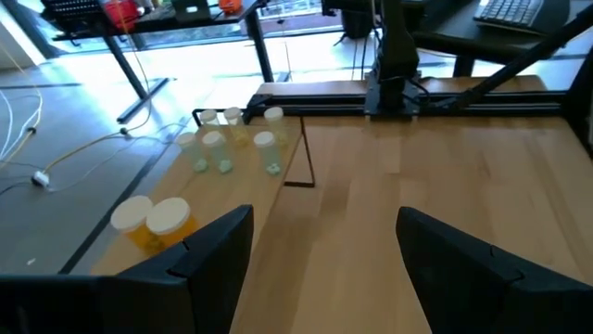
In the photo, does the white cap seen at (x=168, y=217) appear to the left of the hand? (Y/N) Y
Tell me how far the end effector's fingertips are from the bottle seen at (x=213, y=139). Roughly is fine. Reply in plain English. The Euclidean distance from the gripper fingertips to the bottle seen at (x=213, y=139) is 33 centimeters.
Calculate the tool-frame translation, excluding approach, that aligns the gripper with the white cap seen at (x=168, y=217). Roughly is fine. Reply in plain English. The alignment correction needed for the white cap seen at (x=168, y=217) in gripper coordinates is 15 centimeters left and 10 centimeters down.
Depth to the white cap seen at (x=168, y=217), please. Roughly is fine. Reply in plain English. From where the picture was taken, the white cap seen at (x=168, y=217) is about 32 centimeters away.
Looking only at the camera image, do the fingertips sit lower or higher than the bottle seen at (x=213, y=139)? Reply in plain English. The fingertips are lower in the camera image.
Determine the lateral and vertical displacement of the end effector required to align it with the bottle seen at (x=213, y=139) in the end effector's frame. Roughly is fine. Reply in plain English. The sideways and vertical offset from the gripper's axis to the bottle seen at (x=213, y=139) is 13 centimeters left and 5 centimeters down.
